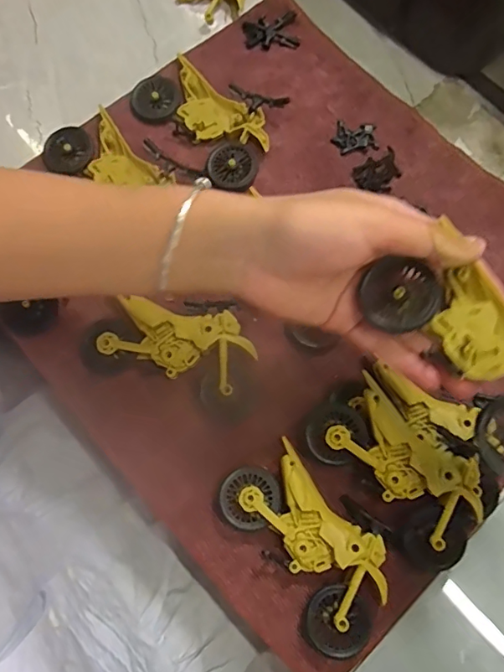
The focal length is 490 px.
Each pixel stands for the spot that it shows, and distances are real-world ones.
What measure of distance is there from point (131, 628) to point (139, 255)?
0.819ft

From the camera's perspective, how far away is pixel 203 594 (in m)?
0.366

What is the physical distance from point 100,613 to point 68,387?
145 mm

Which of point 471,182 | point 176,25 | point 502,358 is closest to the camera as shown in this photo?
point 502,358

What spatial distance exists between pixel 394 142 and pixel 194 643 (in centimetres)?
39.3

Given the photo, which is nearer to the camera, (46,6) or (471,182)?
(471,182)

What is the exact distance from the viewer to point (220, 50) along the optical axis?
39.8cm

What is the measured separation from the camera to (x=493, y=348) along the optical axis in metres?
0.229

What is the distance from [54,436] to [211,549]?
0.563ft

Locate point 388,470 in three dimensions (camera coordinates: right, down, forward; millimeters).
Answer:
(81, 80, 293)

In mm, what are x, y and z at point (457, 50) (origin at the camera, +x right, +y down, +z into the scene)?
(162, -224, 389)

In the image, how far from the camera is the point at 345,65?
1.296 ft

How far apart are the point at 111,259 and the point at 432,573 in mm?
261

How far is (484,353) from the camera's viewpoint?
0.230 meters

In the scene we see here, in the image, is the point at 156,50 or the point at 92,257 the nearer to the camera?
the point at 92,257

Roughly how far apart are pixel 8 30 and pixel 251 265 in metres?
0.344

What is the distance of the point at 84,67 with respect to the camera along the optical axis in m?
0.397

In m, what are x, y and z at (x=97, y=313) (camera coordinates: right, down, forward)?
(-0.105, -0.015, 0.336)

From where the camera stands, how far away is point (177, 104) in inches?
14.83

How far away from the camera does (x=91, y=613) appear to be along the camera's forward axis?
306 millimetres

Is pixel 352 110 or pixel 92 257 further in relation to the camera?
pixel 352 110

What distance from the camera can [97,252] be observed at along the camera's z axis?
0.232m

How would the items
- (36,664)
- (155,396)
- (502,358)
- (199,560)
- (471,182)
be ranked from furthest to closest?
1. (471,182)
2. (155,396)
3. (199,560)
4. (502,358)
5. (36,664)
